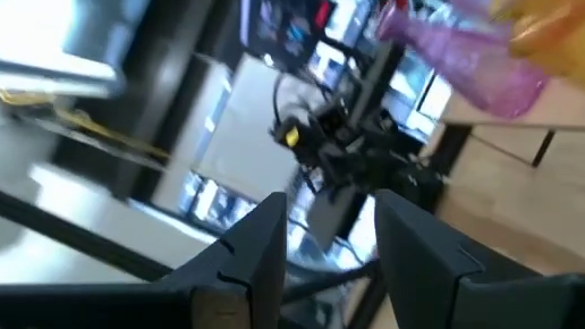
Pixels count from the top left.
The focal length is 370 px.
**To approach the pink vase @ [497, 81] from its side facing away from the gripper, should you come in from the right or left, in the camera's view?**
Right

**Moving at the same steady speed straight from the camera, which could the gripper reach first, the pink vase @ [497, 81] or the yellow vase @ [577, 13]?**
The yellow vase

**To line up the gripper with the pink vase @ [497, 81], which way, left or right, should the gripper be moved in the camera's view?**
Right

